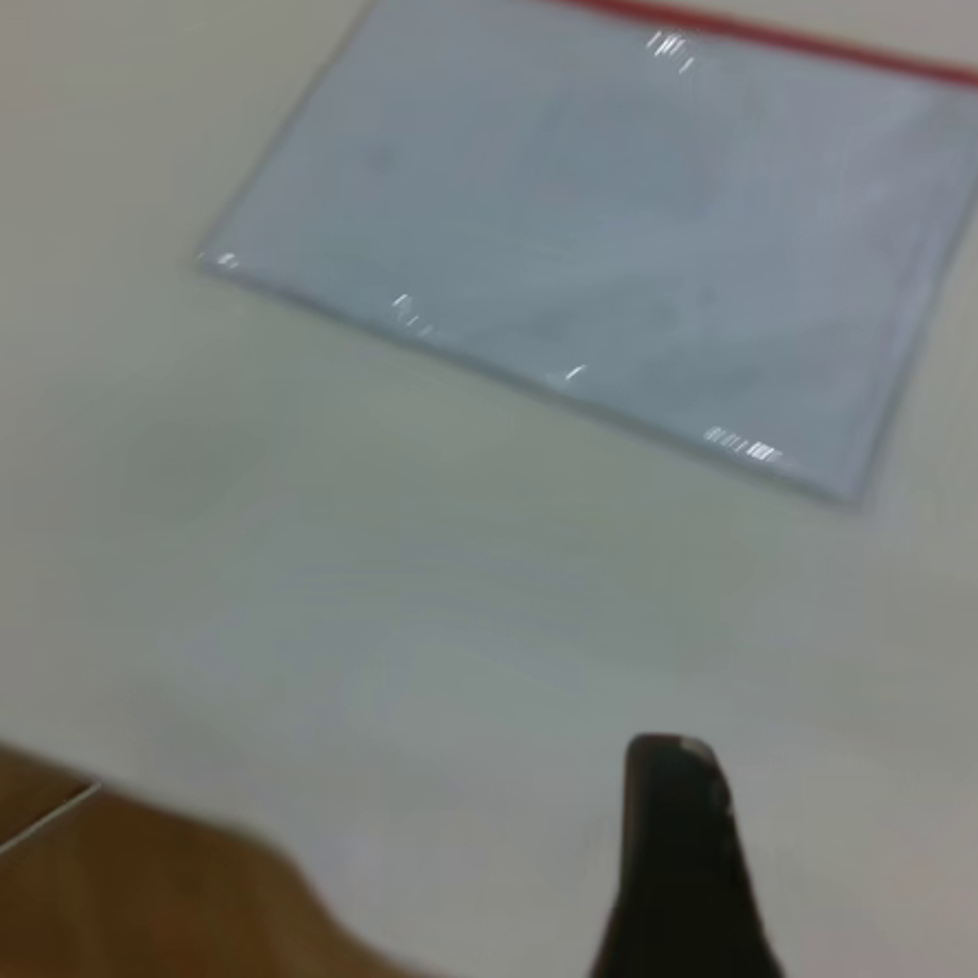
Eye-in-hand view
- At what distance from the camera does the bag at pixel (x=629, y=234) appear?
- 61.3 cm
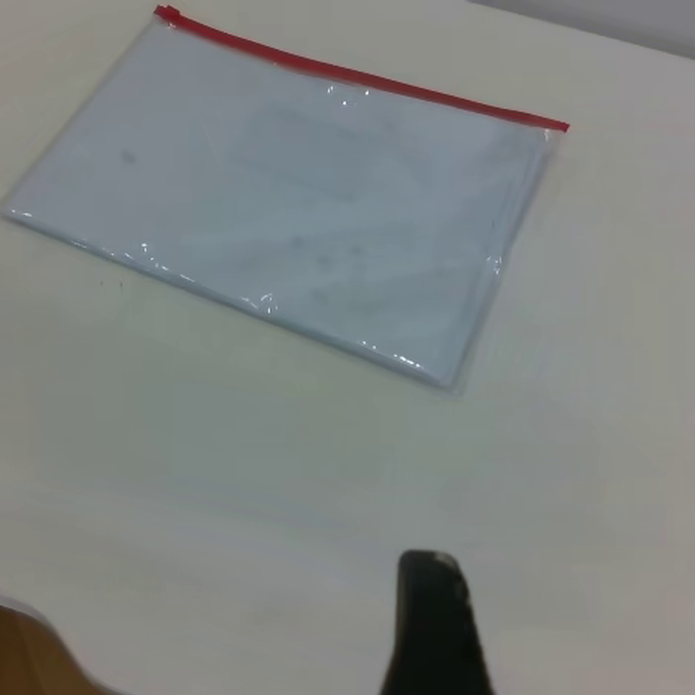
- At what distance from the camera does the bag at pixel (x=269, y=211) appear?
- 60.7 cm
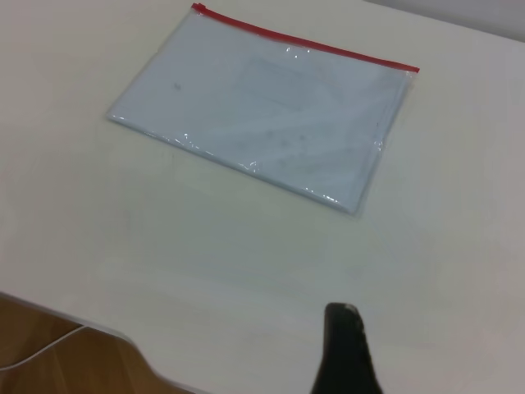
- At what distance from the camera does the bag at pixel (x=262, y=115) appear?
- 60.9 cm
